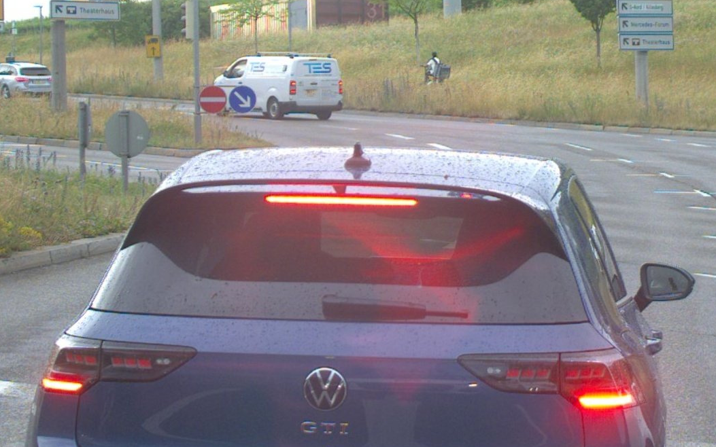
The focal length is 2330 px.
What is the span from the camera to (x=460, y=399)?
5766 mm

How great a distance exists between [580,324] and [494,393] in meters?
0.27

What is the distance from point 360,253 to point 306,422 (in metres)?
0.43

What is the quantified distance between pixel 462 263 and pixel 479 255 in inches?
1.8

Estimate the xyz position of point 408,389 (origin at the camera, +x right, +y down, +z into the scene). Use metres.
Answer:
(0.13, 0.41, 5.79)

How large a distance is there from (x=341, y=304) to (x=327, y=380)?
0.20 m

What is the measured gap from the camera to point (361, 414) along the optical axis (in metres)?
5.77

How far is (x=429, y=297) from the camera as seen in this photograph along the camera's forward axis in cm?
583

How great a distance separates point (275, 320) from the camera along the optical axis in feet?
19.2

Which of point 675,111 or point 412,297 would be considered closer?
point 412,297

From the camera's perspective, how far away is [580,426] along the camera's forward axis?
575cm

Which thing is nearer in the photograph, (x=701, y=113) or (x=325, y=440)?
(x=325, y=440)

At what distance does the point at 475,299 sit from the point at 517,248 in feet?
0.56

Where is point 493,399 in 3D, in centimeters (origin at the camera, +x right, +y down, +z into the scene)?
(34, 43, 573)

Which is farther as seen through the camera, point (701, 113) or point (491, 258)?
point (701, 113)

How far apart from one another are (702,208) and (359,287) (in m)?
26.6

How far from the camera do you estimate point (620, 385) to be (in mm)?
5798

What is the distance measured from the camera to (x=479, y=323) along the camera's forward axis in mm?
5805

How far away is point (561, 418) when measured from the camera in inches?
228

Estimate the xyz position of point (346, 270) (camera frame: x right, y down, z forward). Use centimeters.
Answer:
(-3, 12, 585)

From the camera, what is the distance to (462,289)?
5.83 metres
